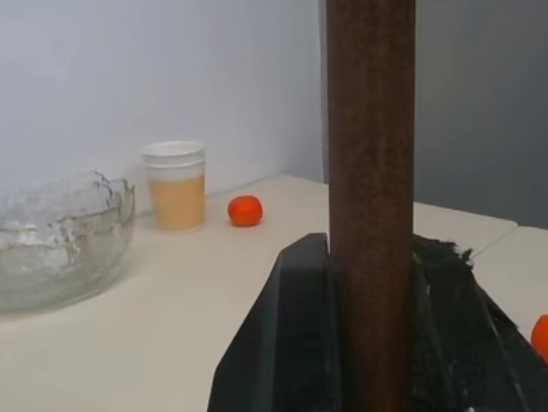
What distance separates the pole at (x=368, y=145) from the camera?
Its depth is about 7.0 cm.
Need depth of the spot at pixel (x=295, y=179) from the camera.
Estimated at 83.8 cm.
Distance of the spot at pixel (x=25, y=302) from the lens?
It's 45.9 cm away.
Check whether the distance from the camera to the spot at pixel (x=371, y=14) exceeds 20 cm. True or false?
false
